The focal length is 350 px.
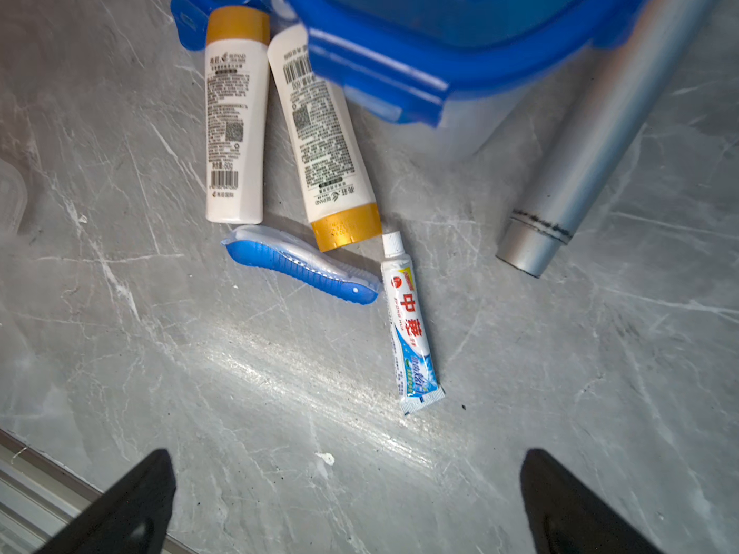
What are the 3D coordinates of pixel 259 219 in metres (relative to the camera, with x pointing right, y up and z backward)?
(-0.071, 0.034, -0.220)

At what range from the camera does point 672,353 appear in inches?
8.18

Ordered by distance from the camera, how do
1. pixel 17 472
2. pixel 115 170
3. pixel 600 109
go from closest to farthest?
pixel 600 109
pixel 115 170
pixel 17 472

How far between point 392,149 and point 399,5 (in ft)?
0.48

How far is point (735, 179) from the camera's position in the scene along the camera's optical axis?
0.635 feet

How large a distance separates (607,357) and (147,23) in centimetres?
35.7

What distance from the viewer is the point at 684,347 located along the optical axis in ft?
0.68

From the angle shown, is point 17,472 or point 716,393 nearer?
point 716,393

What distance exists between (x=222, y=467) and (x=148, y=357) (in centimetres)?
9.6

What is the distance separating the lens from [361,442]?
0.800 ft

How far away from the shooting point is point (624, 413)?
215mm

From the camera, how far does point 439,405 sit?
9.15 inches

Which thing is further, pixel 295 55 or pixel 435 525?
pixel 435 525

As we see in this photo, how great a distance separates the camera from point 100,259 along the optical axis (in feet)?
0.85

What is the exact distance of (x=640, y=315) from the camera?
0.21 meters

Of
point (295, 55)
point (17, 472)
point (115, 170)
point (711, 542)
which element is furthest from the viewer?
point (17, 472)

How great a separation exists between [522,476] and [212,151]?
0.702ft

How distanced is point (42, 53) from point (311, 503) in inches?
14.65

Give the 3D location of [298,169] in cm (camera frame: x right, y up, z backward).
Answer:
(-4.4, 6.0, -20.9)

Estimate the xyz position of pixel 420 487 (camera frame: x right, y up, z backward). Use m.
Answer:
(0.032, -0.129, -0.241)

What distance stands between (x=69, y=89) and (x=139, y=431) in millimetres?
251

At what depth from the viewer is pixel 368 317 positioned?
233 millimetres
